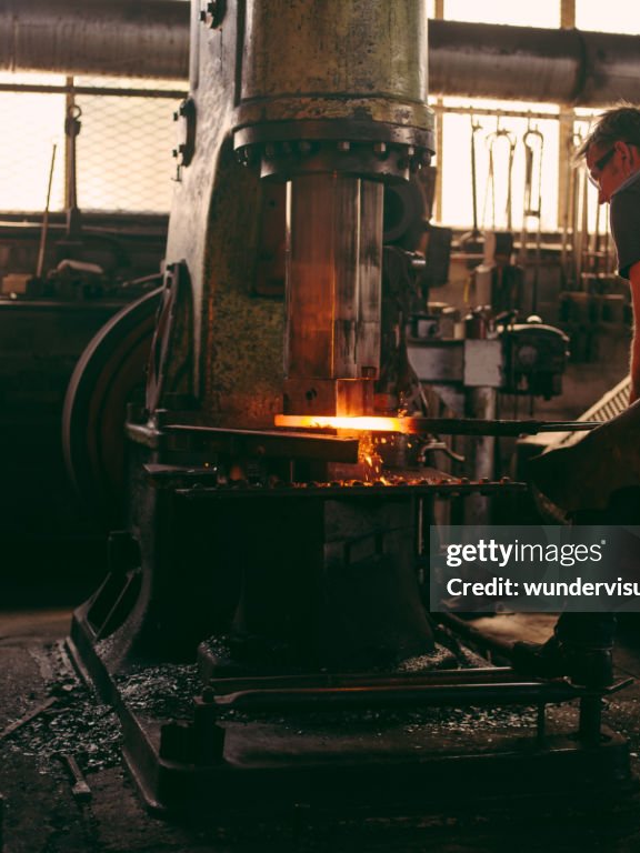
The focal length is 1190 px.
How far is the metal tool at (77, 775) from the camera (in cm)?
258.8
